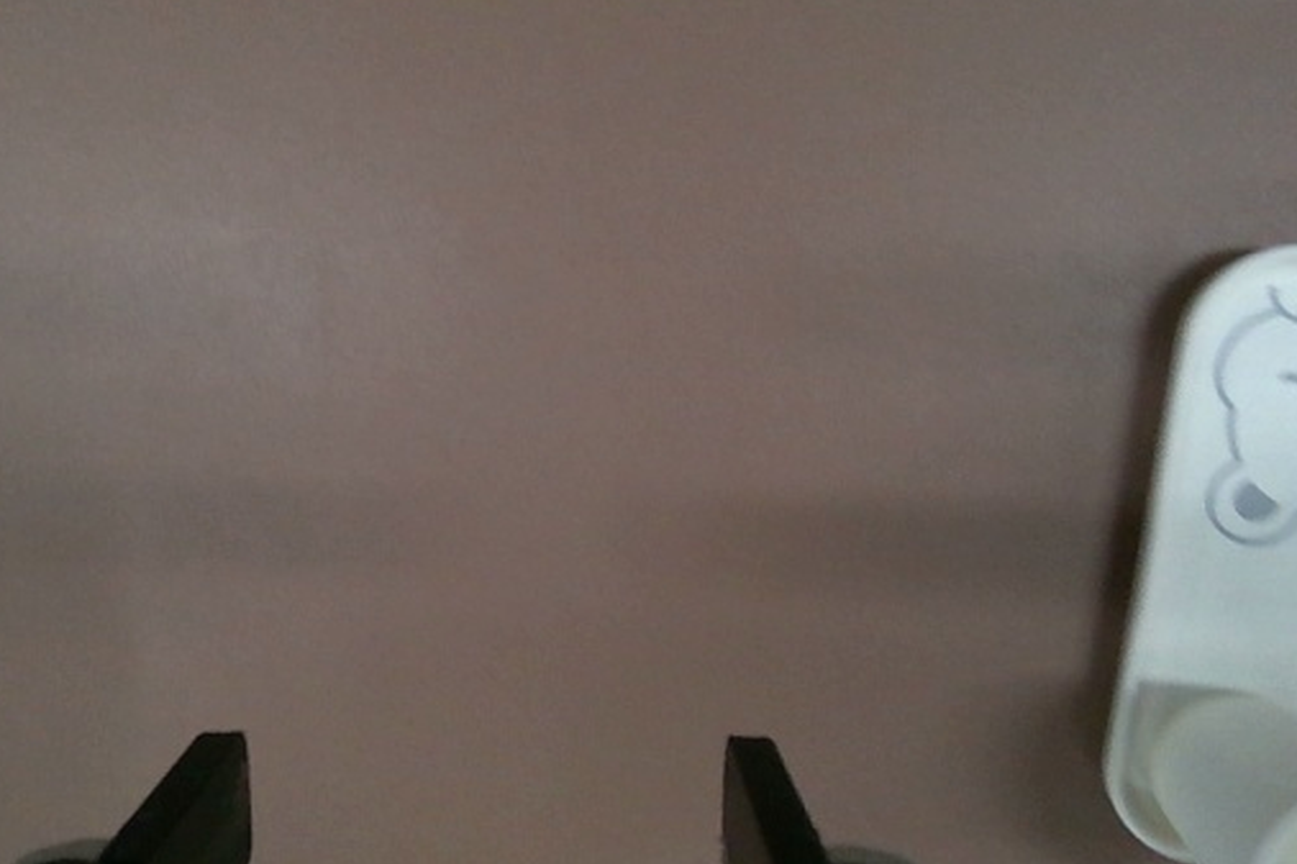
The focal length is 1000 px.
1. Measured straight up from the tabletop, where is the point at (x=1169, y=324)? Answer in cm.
roughly 0 centimetres
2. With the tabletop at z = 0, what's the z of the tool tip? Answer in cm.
roughly 22 centimetres
